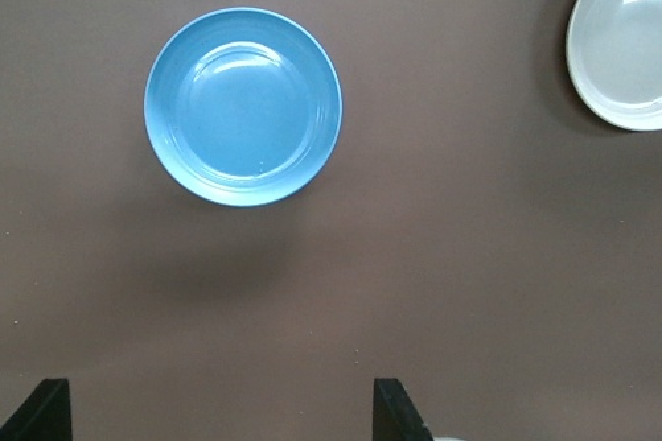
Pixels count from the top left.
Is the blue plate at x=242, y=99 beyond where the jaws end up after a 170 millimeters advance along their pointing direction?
Yes.
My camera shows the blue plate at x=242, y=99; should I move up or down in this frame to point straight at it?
Up.
